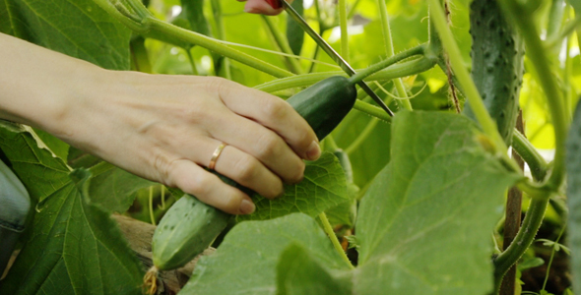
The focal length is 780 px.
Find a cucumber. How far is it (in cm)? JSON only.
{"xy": [212, 221], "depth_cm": 47.7}
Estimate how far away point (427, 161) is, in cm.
42.0
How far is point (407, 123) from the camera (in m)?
0.427
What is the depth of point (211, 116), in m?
0.483
